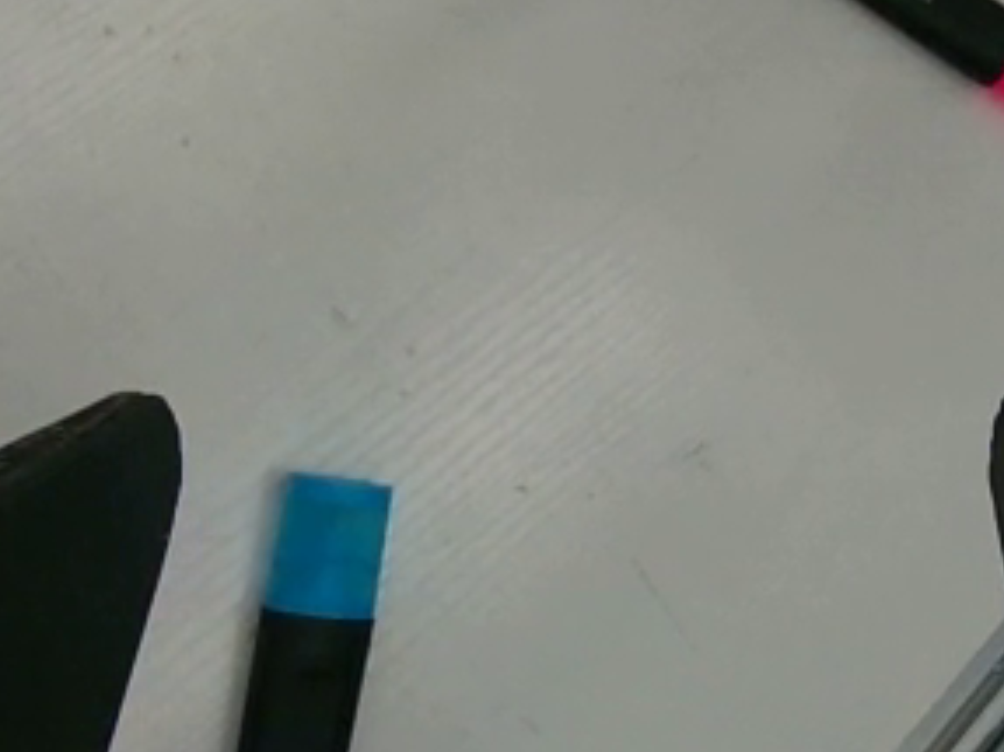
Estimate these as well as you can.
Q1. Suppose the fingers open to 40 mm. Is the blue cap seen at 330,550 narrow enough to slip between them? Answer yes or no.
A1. Yes

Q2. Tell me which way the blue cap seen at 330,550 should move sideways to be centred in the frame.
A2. Right

